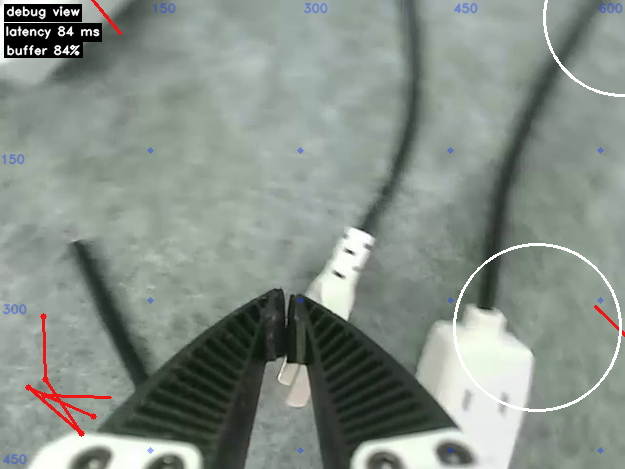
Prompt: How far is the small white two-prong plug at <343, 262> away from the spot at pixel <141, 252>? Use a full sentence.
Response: The small white two-prong plug at <343, 262> and the spot at pixel <141, 252> sit about 6.3cm from each other.

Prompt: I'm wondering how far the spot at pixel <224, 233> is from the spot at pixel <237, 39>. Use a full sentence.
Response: Taking depth into account, the spot at pixel <237, 39> and the spot at pixel <224, 233> are 5.6cm apart.

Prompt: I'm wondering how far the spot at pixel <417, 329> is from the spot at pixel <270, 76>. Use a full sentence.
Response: The direct distance between the spot at pixel <270, 76> and the spot at pixel <417, 329> works out to 9.6cm.

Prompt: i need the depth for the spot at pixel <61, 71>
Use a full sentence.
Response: The camera is separated from the spot at pixel <61, 71> by 12.2cm.

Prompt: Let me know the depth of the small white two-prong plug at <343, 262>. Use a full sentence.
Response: The distance from the camera to the small white two-prong plug at <343, 262> is 14.3cm.

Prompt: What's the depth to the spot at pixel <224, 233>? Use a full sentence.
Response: The spot at pixel <224, 233> lies at roughly 13.8cm from the camera.

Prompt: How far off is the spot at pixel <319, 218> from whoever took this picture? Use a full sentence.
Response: The spot at pixel <319, 218> lies at roughly 14.0cm from the camera.

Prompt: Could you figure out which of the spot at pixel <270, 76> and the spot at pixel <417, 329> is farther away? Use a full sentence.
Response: Of the spot at pixel <270, 76> and the spot at pixel <417, 329>, the camera is farther from the spot at pixel <417, 329>.

